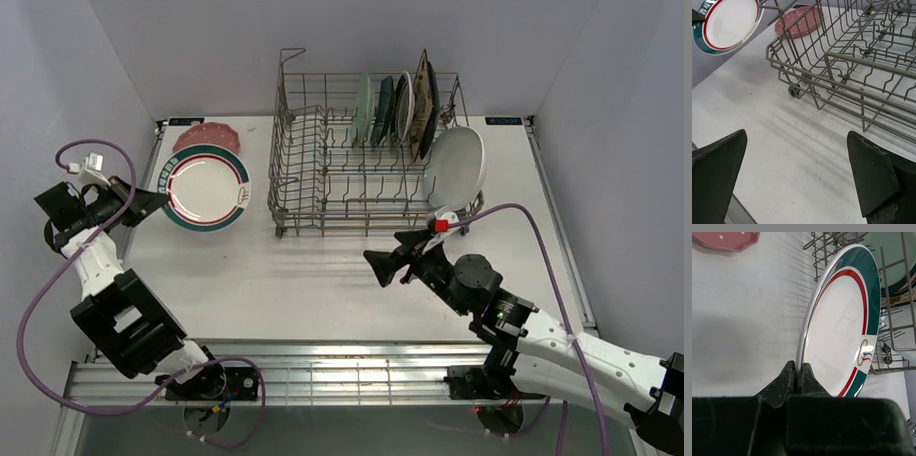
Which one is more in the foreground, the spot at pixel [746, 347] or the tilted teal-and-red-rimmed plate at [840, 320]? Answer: The tilted teal-and-red-rimmed plate at [840, 320].
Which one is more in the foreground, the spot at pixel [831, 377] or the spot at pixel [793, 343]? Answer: The spot at pixel [831, 377].
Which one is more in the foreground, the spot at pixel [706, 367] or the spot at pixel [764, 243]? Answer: The spot at pixel [706, 367].
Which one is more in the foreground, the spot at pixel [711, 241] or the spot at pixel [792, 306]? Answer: The spot at pixel [711, 241].
